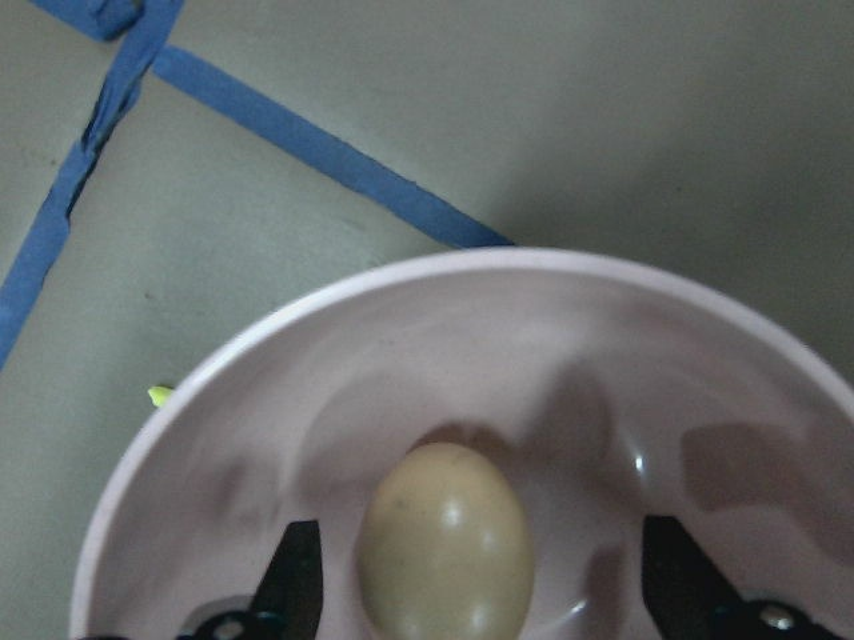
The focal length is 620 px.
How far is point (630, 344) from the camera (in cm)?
13.0
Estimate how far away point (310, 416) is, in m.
0.152
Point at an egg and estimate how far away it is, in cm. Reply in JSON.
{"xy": [443, 547], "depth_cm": 14.1}
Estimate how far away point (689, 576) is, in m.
0.119
